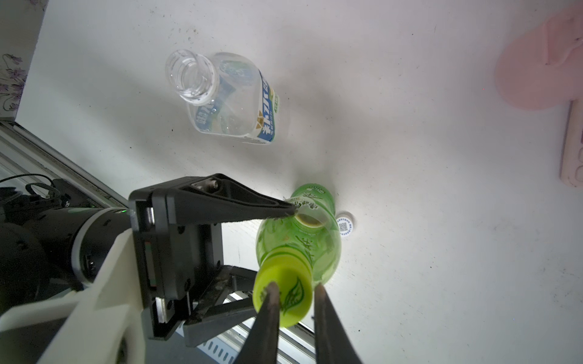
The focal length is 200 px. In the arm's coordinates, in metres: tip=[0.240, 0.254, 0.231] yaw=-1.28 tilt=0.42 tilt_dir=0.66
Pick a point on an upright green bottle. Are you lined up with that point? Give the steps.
Upright green bottle: pixel (325, 248)
Where the gripper would land: (295, 296)
Offset right in the image ≈ 0.013 m
Offset up in the image ≈ 0.002 m
Image right, in the arm's axes = (cos(yaw), sin(yaw)) = (cos(-1.28), sin(-1.28)) = (0.287, -0.958)
Image up, in the arm's axes = (-sin(yaw), cos(yaw)) = (0.958, 0.287)
Move = offset right * image right + offset up * image up = 0.013 * (0.287, -0.958) + 0.002 * (0.958, 0.287) = (0.006, -0.012) m
Target = tip + move = (0.240, 0.254) + (0.006, -0.012) = (0.246, 0.242) m
Length of the move = sqrt(0.006^2 + (-0.012)^2) = 0.013 m
Lined up (within 0.02 m)? 0.013 < 0.02, so yes
